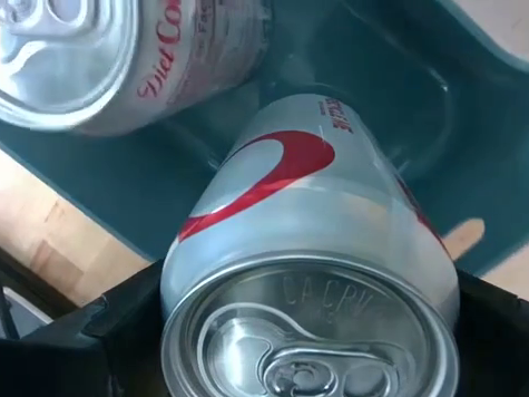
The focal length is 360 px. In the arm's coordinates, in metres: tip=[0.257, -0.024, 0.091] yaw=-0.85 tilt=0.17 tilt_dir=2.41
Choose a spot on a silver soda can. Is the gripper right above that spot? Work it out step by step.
Silver soda can: at (312, 233)
Where the gripper would land: (298, 267)
Offset right in the picture ≈ 0.006 m
Offset up in the picture ≈ 0.029 m
Picture right, in the arm's axes = (cos(yaw), sin(yaw)) = (cos(-0.85), sin(-0.85)) = (0.660, -0.751)
Picture up, in the arm's axes = (-sin(yaw), cos(yaw)) = (0.751, 0.660)
Move = offset right × picture right + offset up × picture up = 0.006 × (0.660, -0.751) + 0.029 × (0.751, 0.660) = (0.026, 0.015) m
Target = tip + move = (0.257, -0.024) + (0.026, 0.015) = (0.283, -0.009) m
Length of the move = √(0.026² + 0.015²) = 0.030 m
Lined up (within 0.02 m)? 0.030 ≥ 0.02, so no
